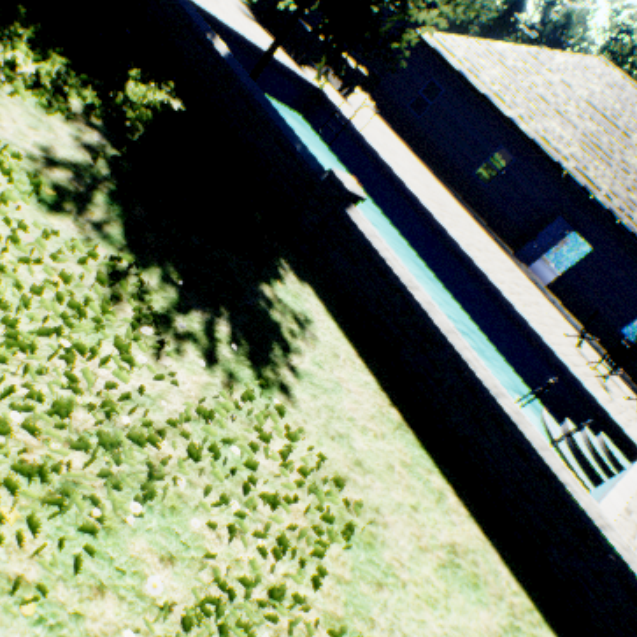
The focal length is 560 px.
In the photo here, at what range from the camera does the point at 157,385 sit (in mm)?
3711

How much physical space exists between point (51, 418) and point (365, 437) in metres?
3.16

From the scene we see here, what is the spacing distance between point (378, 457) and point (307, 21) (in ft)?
74.3

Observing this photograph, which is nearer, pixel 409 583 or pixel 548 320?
pixel 409 583

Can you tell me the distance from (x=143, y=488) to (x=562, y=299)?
24.7m

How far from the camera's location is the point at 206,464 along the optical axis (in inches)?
139

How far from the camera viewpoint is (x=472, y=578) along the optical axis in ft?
16.3

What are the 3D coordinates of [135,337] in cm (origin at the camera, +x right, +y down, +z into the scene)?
(-131, 14, 384)

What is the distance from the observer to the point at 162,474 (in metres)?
3.12

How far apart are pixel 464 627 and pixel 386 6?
8826 mm

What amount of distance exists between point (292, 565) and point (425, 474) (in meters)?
2.53

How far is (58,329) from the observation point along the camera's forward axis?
3345 mm

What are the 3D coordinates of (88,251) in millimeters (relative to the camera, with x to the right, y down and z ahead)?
(-1778, -511, 4148)

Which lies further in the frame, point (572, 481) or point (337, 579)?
point (572, 481)

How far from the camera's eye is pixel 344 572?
12.4 ft

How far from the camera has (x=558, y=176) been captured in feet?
84.2

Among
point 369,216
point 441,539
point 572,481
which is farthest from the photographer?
point 369,216

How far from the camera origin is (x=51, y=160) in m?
4.73

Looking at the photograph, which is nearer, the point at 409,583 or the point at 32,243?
the point at 32,243

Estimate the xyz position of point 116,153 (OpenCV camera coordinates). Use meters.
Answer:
(-2.12, -1.71, 5.74)

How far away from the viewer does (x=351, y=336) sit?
684 cm

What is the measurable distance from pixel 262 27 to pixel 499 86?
11.9 metres

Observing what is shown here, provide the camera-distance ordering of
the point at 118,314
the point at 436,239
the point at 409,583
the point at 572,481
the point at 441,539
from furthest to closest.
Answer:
the point at 436,239 → the point at 572,481 → the point at 441,539 → the point at 409,583 → the point at 118,314
